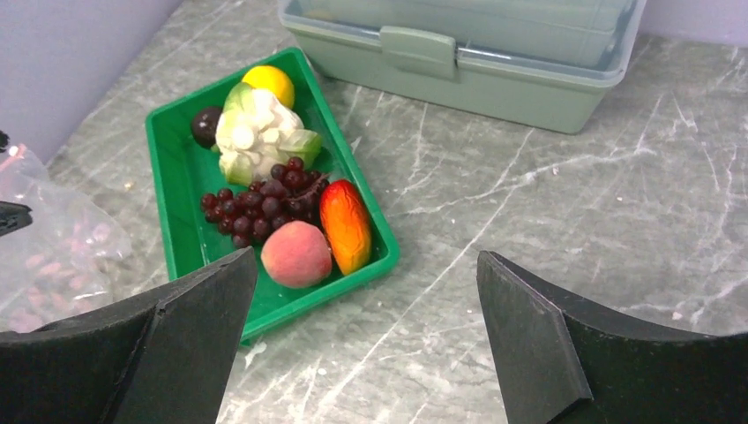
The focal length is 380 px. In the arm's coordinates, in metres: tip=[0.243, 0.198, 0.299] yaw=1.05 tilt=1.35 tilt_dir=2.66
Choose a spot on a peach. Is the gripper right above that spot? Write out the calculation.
Peach: at (295, 256)
Going straight down, the gripper lands at: (431, 352)
Offset right in the image: about -0.131 m
Offset up in the image: about 0.090 m
Image right, in the arm's axes = (cos(yaw), sin(yaw)) = (cos(1.05), sin(1.05)) = (0.498, 0.867)
Image up, in the arm's axes = (-sin(yaw), cos(yaw)) = (-0.867, 0.498)
Move = offset right * image right + offset up * image up = -0.131 * (0.498, 0.867) + 0.090 * (-0.867, 0.498) = (-0.143, -0.069) m
New position = tip + move = (0.243, 0.198) + (-0.143, -0.069) = (0.100, 0.129) m
Distance to move = sqrt((-0.143)^2 + (-0.069)^2) = 0.159 m
Lined up (within 0.02 m)? 0.159 >= 0.02, so no
